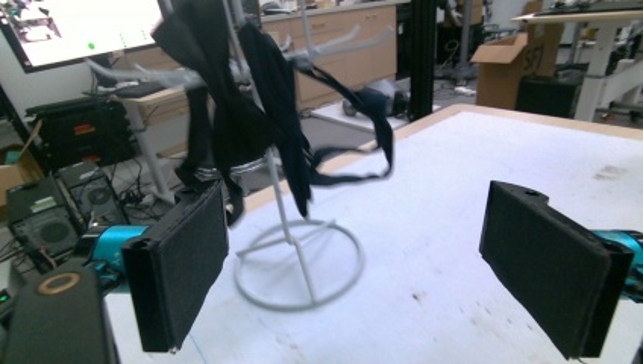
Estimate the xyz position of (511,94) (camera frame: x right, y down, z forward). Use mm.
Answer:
(1270, -570, 2160)

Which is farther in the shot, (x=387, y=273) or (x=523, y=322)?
(x=387, y=273)

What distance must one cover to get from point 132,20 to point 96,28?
0.513 ft

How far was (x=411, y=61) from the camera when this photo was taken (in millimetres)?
1519

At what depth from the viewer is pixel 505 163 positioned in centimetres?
49.4

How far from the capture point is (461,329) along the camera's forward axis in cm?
25.9

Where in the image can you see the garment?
(258, 114)

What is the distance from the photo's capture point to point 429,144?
1.910ft

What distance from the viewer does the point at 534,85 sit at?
203.1 centimetres

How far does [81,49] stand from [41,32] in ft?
0.416

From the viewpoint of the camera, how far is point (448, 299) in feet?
0.938

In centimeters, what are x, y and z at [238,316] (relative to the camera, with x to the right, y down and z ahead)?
(-7.3, 12.2, 29.4)

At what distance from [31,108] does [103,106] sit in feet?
1.306

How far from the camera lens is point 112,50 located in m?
1.404

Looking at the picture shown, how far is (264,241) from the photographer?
0.385 metres

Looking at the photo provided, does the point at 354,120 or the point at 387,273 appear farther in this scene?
the point at 354,120

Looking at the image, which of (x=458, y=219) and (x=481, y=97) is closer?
(x=458, y=219)

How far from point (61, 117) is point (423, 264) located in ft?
8.672
